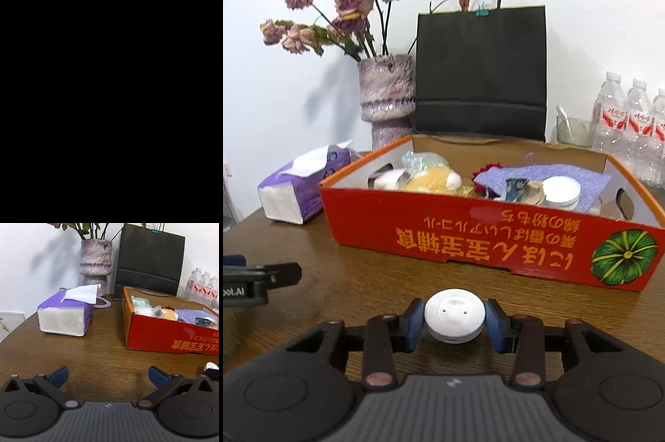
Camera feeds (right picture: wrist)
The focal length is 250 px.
Input: is the camera less than 0.08 metres away from the small round white case at [454, 319]
Output: no
Input: The round white tin at [561, 190] is how far from the camera (metres)? Answer in a sentence.
Output: The z-distance from the camera to the round white tin at [561, 190] is 0.218 metres.
Input: Length of the straight line joining the round white tin at [561, 190] and the yellow plush toy at [433, 182] (metres)? Answer in a sentence.
Output: In the real scene, the round white tin at [561, 190] and the yellow plush toy at [433, 182] are separated by 0.127 metres, point to point.
Input: How long would a straight line from the red cardboard box at [498, 238] to the small round white case at [454, 319] be (metres)? Answer in a sentence.
Output: A string stretched from the red cardboard box at [498, 238] to the small round white case at [454, 319] would measure 0.087 metres.
Input: Estimate depth: the spot at pixel [351, 168]. Use metres. Answer in a sentence.
Output: Seen from the camera, the spot at pixel [351, 168] lies at a depth of 0.280 metres.
